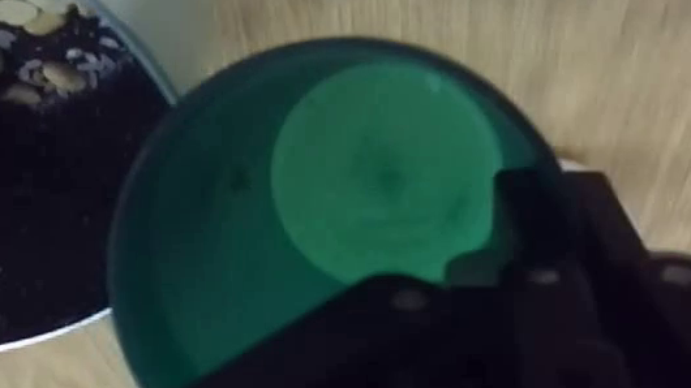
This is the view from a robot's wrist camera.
Along the viewing direction, how far away is point (690, 212)? Round it.
Answer:
roughly 16 in
Along the viewing direction, how far away is point (561, 43)? Round it.
Answer:
roughly 12 in
Along the viewing direction, how far away is point (646, 90)? Round it.
Answer:
roughly 13 in
